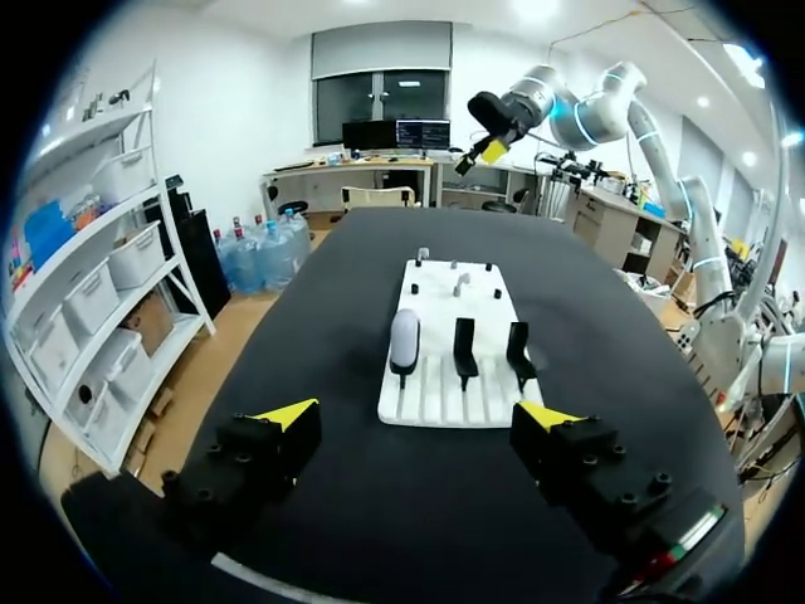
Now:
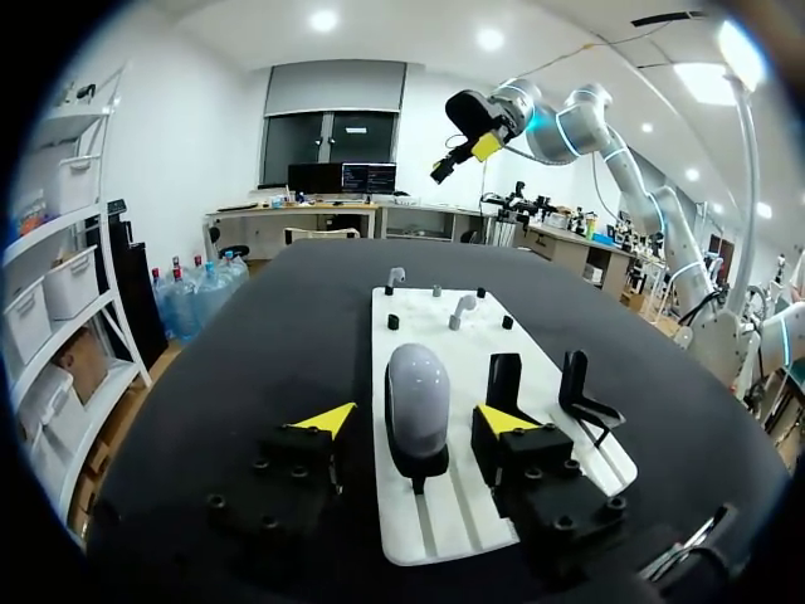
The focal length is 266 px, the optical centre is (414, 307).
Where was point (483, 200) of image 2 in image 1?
[537, 159]
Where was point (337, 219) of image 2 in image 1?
[394, 174]
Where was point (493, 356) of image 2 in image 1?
[457, 319]
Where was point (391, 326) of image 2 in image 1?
[413, 292]
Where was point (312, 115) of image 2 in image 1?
[361, 74]
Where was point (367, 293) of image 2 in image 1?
[403, 263]
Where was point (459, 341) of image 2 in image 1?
[458, 305]
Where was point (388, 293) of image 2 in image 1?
[417, 265]
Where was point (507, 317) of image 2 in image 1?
[498, 290]
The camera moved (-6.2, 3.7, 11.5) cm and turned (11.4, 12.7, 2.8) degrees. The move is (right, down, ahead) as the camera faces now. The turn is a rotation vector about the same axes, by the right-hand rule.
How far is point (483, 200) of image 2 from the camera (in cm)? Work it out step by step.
Same point in image 1: (537, 159)
Lens distortion: too large to triangulate
Depth by eye ~ 239.7 cm
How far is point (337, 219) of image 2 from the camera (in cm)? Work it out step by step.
Same point in image 1: (394, 174)
Lens distortion: too large to triangulate
Depth by eye ~ 233.8 cm
